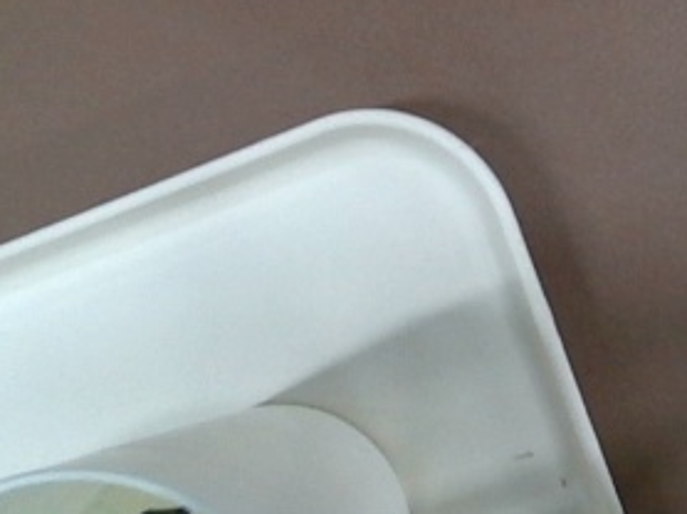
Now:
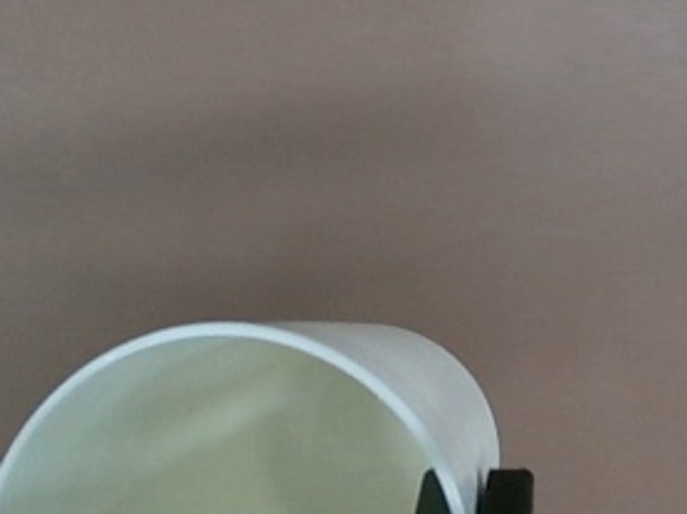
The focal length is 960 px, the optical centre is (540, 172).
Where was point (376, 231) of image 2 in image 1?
out of view
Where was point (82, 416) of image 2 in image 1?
moved
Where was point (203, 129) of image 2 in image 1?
out of view
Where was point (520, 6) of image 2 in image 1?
out of view
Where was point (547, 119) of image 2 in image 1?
out of view
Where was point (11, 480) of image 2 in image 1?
moved
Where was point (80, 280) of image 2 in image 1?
out of view
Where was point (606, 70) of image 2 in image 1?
out of view
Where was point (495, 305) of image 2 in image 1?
out of view
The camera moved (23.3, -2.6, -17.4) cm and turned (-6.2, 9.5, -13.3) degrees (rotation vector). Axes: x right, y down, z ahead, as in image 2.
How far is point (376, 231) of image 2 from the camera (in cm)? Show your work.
Match in image 1: out of view, so can't triangulate
Depth by eye ≈ 39.6 cm
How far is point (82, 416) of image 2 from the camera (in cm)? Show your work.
Match in image 1: it moved, so can't triangulate
Depth by eye ≈ 15.0 cm
